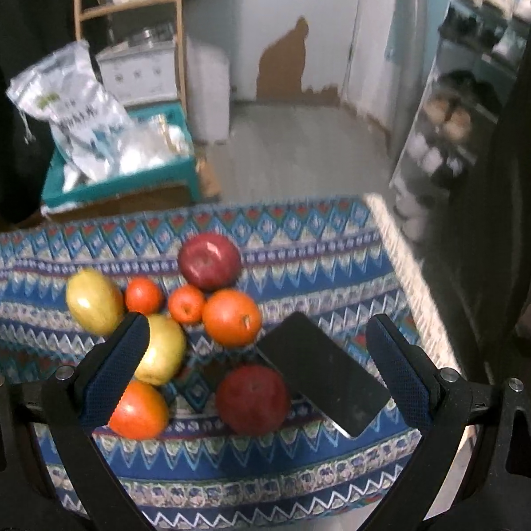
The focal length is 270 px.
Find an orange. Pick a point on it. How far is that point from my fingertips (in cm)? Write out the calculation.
Where the fingertips would meet: at (260, 316), depth ≈ 12.9 cm
Orange: at (231, 315), depth ≈ 26.7 cm
Forward = object depth - fingertip depth = 26.7 - 12.9 = 13.8 cm
Right of the fingertips ≈ -2.8 cm
Down from the fingertips ≈ 3.8 cm
Straight-line distance = √(forward² + right² + down²) = √(13.8² + (-2.8)² + 3.8²) = 14.6 cm
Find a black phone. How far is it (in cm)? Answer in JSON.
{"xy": [315, 367], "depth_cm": 27.1}
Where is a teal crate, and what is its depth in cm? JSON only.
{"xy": [181, 171], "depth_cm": 53.0}
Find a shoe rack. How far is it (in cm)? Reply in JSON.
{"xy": [463, 79], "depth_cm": 61.7}
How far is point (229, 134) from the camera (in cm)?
127.3
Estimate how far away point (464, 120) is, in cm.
62.9
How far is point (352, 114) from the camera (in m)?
1.555
